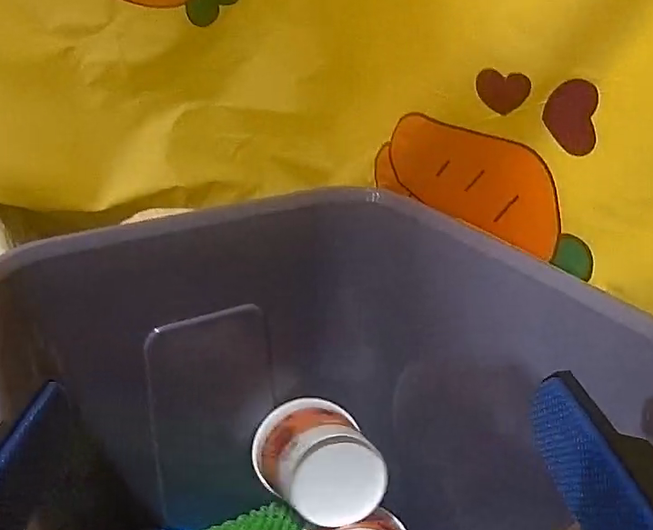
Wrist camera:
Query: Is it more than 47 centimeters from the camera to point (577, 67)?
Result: No.
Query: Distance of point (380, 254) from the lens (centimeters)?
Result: 32.5 centimeters.
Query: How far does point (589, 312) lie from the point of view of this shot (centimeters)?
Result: 22.4 centimeters.
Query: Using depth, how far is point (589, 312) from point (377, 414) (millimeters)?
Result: 174 millimeters.
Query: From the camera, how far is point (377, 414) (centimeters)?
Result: 35.8 centimeters.
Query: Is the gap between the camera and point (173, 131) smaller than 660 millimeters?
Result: Yes.
